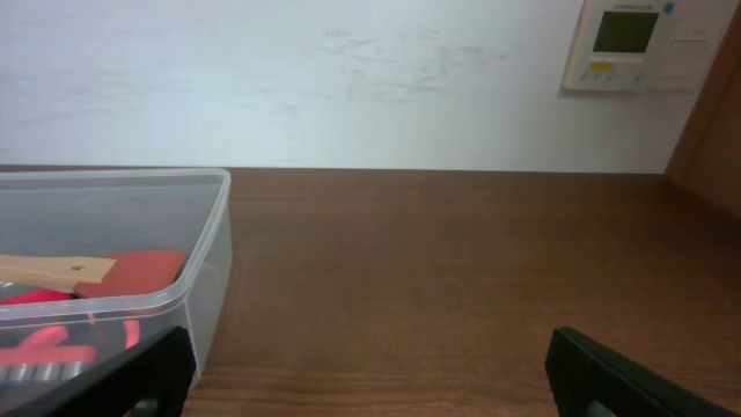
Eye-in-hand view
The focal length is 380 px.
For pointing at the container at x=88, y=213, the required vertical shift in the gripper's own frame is down.
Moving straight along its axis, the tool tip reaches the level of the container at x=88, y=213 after 25.2 centimeters.
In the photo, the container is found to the left of the gripper.
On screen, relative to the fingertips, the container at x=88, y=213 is higher.
